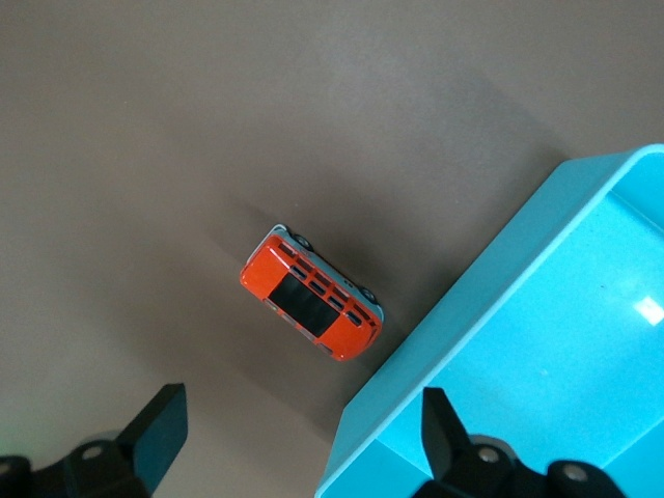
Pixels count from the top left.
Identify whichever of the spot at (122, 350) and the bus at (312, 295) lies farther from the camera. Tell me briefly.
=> Probably the spot at (122, 350).
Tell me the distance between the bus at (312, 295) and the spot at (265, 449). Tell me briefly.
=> They're about 20.3cm apart.
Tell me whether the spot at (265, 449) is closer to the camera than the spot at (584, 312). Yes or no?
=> no
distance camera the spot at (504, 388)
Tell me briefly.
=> Approximately 35.9cm.
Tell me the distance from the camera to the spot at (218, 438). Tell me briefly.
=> Somewhere near 40.6cm.
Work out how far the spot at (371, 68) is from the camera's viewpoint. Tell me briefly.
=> 30.7cm.
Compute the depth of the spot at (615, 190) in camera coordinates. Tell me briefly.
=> It's about 30.5cm away.
